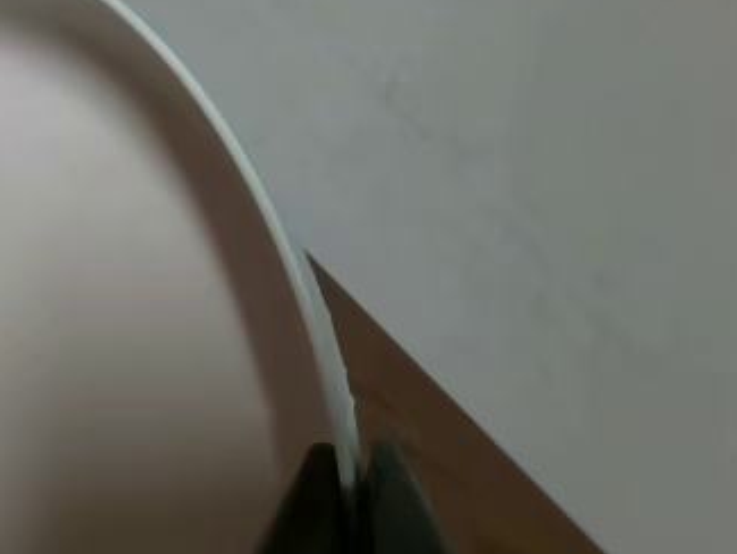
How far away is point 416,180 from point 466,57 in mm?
96

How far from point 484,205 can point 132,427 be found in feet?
1.48

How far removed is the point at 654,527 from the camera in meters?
0.60

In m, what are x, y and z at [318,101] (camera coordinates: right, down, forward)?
(-0.037, -0.130, 0.539)

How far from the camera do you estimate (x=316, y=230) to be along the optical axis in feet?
1.90

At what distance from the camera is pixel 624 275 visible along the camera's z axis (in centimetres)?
52.9

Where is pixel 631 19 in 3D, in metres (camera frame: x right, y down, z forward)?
(0.168, -0.165, 0.467)

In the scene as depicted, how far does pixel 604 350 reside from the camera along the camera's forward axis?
1.822ft

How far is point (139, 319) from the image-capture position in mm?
105

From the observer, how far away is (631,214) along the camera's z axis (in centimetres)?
51.2

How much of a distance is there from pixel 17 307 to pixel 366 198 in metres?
0.45

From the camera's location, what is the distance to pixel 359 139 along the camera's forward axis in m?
0.54

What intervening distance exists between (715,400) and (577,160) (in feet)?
0.68

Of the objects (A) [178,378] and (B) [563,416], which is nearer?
(A) [178,378]

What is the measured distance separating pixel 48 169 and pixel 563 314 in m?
0.49

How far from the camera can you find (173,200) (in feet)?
0.33

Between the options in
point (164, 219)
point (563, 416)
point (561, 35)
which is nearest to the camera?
point (164, 219)

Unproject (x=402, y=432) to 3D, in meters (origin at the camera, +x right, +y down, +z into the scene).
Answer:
(0.025, 0.114, 0.552)

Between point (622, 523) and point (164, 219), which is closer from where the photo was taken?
point (164, 219)

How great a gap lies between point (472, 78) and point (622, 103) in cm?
10.0

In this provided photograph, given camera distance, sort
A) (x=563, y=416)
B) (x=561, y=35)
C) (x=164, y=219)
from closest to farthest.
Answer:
1. (x=164, y=219)
2. (x=561, y=35)
3. (x=563, y=416)

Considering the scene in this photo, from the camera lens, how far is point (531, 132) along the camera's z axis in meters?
0.51

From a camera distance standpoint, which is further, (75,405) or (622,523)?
(622,523)
